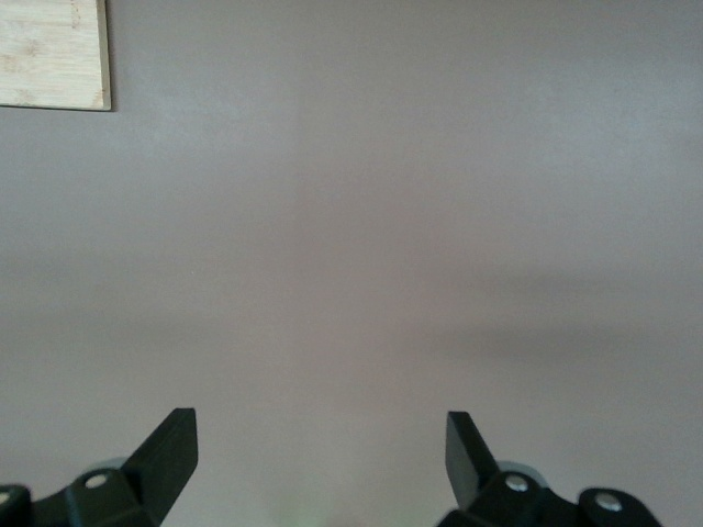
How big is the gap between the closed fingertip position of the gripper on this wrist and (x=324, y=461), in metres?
0.520

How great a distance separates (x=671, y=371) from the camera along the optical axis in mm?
584

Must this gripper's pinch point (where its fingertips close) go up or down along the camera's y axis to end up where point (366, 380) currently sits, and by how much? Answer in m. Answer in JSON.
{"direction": "down", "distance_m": 0.103}

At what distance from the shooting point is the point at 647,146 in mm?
523

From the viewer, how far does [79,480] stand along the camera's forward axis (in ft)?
0.385

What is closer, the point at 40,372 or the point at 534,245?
the point at 534,245

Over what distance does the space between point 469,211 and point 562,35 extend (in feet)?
0.759

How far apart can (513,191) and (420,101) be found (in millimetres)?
163

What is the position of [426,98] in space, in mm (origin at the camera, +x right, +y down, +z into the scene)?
(89, -204, 519)

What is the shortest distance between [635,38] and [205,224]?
57.3 centimetres

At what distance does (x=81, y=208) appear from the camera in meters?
0.558

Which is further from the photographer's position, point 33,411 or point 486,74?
point 33,411

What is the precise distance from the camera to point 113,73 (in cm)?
52.2

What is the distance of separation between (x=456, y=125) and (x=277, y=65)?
0.759ft

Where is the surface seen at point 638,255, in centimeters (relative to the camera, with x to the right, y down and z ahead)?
(37.3, -1.3, 55.2)

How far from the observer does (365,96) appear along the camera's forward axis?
520 millimetres

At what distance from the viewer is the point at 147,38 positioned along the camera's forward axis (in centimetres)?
51.3

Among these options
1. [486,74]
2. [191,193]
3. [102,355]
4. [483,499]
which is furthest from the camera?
[102,355]

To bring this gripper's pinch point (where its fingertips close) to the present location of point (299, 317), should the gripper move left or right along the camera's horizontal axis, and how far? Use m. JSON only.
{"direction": "left", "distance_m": 0.064}

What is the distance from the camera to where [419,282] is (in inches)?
22.33

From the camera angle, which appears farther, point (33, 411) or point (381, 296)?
point (33, 411)

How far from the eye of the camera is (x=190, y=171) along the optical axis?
545 millimetres

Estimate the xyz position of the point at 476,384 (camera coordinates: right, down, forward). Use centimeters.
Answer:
(17.1, 16.8, 59.5)

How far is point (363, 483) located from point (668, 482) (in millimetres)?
448

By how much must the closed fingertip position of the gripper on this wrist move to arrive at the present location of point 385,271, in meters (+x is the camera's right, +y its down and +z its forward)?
(0.052, -0.051, 0.402)

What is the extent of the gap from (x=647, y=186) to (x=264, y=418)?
60.3 centimetres

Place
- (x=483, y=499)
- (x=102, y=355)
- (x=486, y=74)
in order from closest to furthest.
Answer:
(x=483, y=499)
(x=486, y=74)
(x=102, y=355)
